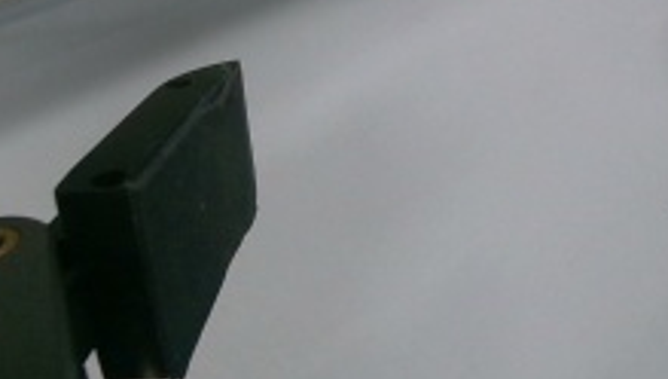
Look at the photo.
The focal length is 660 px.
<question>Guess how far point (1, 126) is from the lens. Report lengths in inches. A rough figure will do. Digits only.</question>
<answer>9</answer>
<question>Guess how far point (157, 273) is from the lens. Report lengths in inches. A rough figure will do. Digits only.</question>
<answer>3</answer>
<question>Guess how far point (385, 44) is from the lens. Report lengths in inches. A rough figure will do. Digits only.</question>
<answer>10</answer>
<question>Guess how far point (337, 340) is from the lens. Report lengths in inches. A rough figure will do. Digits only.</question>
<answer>8</answer>
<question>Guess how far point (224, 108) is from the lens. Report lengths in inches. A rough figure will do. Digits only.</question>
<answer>4</answer>
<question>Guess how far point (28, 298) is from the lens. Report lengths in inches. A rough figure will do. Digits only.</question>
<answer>3</answer>
